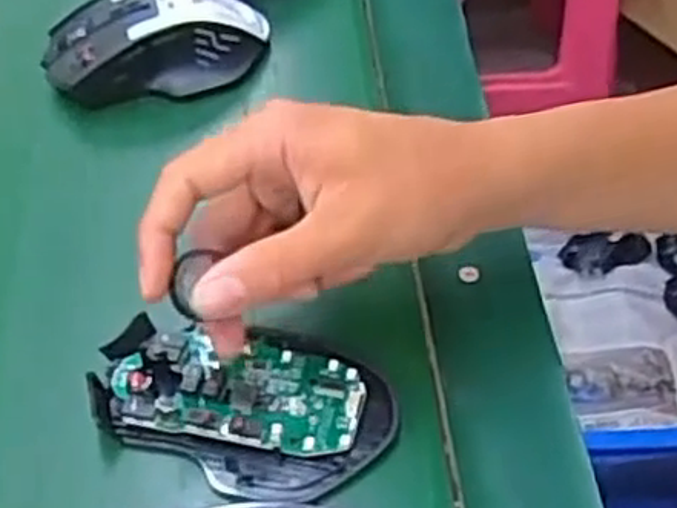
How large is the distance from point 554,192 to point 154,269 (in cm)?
15.3

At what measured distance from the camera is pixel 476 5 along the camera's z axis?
1.70 m

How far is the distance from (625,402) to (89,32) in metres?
0.71

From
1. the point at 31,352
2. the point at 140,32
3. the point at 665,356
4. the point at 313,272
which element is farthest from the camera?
the point at 665,356

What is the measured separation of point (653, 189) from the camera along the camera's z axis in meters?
0.40

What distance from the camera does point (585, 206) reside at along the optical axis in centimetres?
39.7

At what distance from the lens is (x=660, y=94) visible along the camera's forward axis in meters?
0.42

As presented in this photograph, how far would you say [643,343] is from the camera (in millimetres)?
1068

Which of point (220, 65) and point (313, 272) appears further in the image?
point (220, 65)

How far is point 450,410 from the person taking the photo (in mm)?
397

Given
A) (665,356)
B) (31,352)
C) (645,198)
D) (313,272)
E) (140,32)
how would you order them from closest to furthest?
(313,272) → (645,198) → (140,32) → (31,352) → (665,356)

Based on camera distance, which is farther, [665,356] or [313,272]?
[665,356]

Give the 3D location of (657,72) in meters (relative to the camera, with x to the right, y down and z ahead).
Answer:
(0.436, -0.247, 1.407)

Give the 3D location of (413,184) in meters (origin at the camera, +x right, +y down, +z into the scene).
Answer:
(0.026, -0.024, 0.358)

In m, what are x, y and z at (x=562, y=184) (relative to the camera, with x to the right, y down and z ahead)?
(0.085, -0.026, 0.387)

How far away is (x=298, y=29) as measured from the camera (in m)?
0.57

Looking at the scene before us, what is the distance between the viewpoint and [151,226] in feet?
1.16

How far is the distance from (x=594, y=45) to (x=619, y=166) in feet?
3.39

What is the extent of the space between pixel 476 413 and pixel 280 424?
0.256 ft

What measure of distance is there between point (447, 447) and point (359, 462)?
39mm

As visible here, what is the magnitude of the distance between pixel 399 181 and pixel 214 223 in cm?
7.6

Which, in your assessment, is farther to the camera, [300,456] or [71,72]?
[71,72]

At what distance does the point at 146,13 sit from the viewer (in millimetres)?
519
